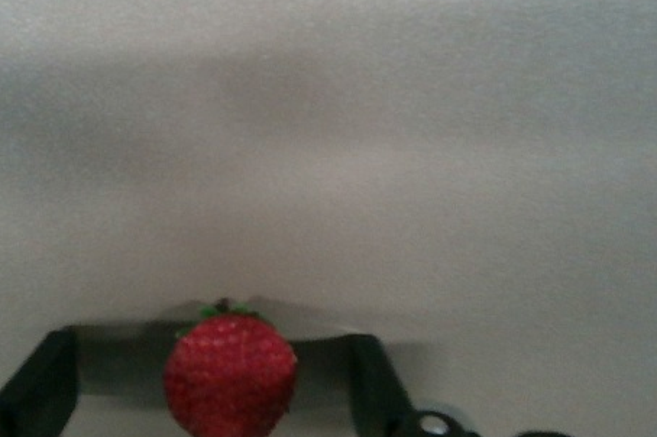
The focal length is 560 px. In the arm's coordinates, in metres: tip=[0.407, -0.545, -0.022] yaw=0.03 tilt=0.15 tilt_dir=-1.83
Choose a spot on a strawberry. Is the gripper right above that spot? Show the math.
Strawberry: at (229, 378)
Where the gripper would land: (212, 376)
Error right in the picture ≈ 0.008 m
Error up in the picture ≈ 0.022 m
Picture right, in the arm's axes = (cos(yaw), sin(yaw)) = (cos(0.03), sin(0.03)) = (1.000, 0.030)
Picture up, in the arm's axes = (-sin(yaw), cos(yaw)) = (-0.030, 1.000)
Move = error right × picture right + error up × picture up = 0.008 × (1.000, 0.030) + 0.022 × (-0.030, 1.000) = (0.007, 0.022) m
Target = tip + move = (0.407, -0.545) + (0.007, 0.022) = (0.414, -0.523) m
Length of the move = √(0.007² + 0.022²) = 0.023 m
Lined up (within 0.02 m)? 0.023 ≥ 0.02, so no
